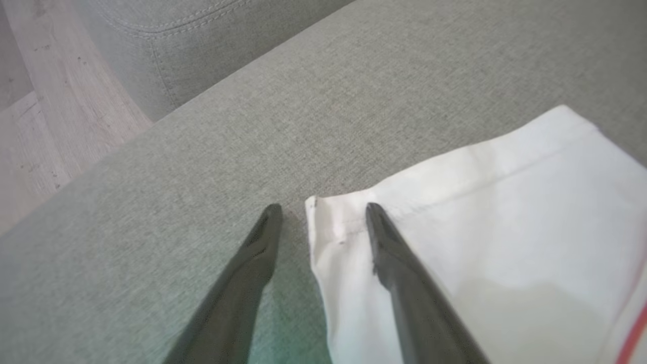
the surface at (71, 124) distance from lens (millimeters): 581
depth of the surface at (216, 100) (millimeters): 152
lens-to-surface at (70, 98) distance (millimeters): 605
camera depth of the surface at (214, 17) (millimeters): 208
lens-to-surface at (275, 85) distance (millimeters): 152
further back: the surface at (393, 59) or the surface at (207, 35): surface at (207, 35)
